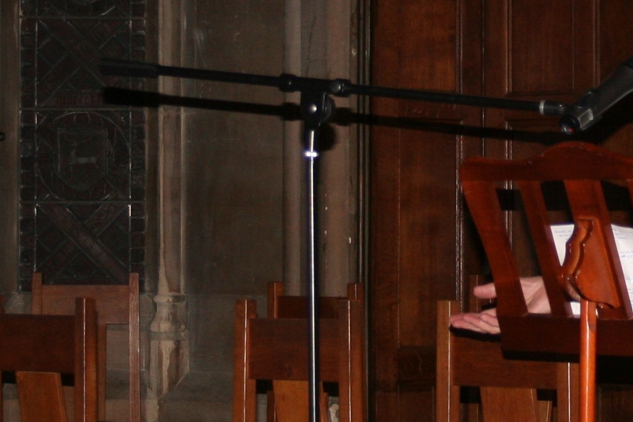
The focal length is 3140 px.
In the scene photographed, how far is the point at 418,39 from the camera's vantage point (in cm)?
1190

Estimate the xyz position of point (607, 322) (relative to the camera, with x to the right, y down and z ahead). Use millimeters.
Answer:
(385, 147, 4152)

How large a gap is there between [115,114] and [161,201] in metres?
0.39

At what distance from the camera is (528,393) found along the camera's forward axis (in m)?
6.20

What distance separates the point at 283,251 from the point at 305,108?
6.08m

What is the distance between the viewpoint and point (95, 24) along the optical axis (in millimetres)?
12269

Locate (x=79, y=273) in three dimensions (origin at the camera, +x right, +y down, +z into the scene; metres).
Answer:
(-0.91, 0.24, 12.19)

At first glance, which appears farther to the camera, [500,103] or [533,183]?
[500,103]

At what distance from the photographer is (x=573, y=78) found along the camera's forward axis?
11895mm

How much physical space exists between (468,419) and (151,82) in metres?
1.77

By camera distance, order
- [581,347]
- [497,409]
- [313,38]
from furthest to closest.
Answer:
[313,38]
[497,409]
[581,347]

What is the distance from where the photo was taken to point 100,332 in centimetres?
1081

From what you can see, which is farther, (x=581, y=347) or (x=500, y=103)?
(x=500, y=103)

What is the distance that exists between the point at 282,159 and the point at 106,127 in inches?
36.3

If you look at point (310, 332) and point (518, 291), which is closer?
point (518, 291)

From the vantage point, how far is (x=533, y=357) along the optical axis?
19.9ft

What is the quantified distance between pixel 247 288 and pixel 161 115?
81cm

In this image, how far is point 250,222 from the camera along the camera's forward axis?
11764 mm

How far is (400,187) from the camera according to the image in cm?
1176

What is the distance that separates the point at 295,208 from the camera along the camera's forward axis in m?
11.5

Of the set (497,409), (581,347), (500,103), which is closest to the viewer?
(581,347)

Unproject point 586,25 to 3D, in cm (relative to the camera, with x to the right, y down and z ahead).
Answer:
(102, -70, 1185)

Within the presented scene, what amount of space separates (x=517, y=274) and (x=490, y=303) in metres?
5.54
